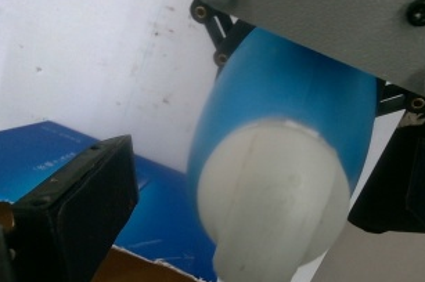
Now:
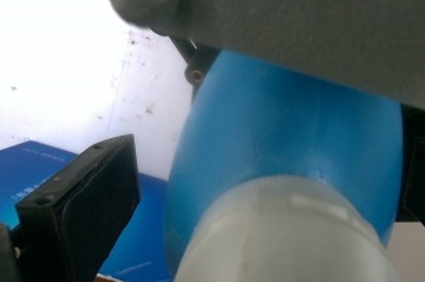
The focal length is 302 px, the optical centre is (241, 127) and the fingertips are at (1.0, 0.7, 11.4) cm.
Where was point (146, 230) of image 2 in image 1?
[157, 211]
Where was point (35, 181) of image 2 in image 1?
[54, 157]
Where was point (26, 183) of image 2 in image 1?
[46, 157]
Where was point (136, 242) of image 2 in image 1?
[148, 221]
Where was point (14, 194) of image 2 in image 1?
[35, 165]
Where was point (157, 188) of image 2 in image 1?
[169, 177]
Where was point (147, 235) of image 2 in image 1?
[158, 216]
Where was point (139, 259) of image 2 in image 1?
[151, 234]
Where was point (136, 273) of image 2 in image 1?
[147, 248]
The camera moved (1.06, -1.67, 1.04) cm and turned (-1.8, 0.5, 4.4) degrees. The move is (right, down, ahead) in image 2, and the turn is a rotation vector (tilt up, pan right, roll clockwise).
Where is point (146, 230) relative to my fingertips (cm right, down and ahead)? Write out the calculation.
Match in image 1: (157, 211)
Lens distortion: small
With the camera's turn undone = (157, 211) rotated by (1.8, -0.5, -4.4) degrees = (161, 207)
Parallax in y = 207 - 230 = -23 px
Pixels from centre = 207 - 127 = 80 px
Depth = (focal length · move down - pixels from centre · move ahead) / parallax = (302 · (-1.67) - 80 · 1.04) / (-23) = (-504.34 - 83.2) / (-23) = -587.54 / (-23) = 25.5 cm
Right of the camera = (x - centre x) · depth / focal length = (146 - 241) · 25.5 / 302 = -8.0 cm
Down from the camera = (y - centre y) · depth / focal length = (230 - 127) · 25.5 / 302 = 8.7 cm
Offset = (right, down, depth) - fingertips = (-8.0, 8.7, 25.5) - (1.0, 0.7, 11.4) = (-9.0, 8.0, 14.1) cm
Between the fingers? no
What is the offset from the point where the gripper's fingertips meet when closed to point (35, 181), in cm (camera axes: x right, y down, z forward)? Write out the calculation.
Match in image 1: (54, 157)
Lens distortion: small
With the camera's turn undone = (54, 157) rotated by (1.8, -0.5, -4.4) degrees = (53, 162)
Parallax in y = 162 - 181 = -19 px
Pixels from centre = 162 - 127 = 35 px
Depth = (focal length · move down - pixels from centre · move ahead) / parallax = (302 · (-1.67) - 35 · 1.04) / (-19) = (-504.34 - 36.4) / (-19) = -540.74 / (-19) = 28.5 cm
Right of the camera ≈ -19.7 cm
Down from the camera ≈ 5.2 cm
Offset = (right, down, depth) - fingertips = (-19.7, 5.2, 28.5) - (1.0, 0.7, 11.4) = (-20.7, 4.5, 17.1) cm
Between the fingers? no
